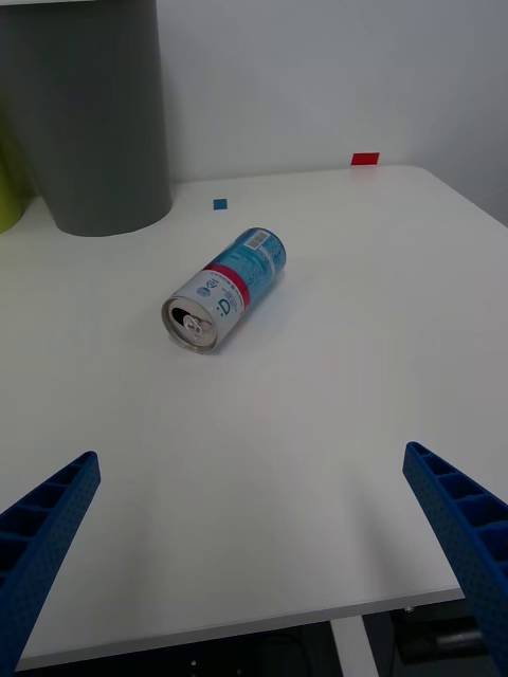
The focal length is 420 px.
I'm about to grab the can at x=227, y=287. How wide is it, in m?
0.05 m or so.
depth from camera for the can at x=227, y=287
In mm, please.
328 mm or so.
